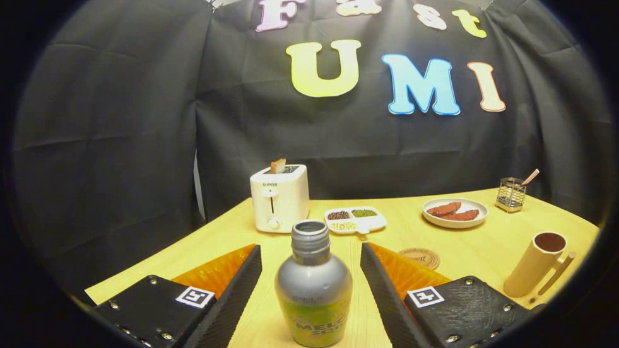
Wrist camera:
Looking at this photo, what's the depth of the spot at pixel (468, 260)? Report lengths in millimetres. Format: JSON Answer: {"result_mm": 270}
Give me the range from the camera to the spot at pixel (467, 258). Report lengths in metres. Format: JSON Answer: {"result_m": 0.279}
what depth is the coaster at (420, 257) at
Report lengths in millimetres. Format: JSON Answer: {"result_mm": 331}
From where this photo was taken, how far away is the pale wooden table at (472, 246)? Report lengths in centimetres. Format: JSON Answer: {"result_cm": 31.0}
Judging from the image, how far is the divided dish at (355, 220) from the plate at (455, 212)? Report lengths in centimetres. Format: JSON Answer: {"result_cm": 30.6}
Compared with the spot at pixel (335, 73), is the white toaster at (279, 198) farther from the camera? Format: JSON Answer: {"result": false}
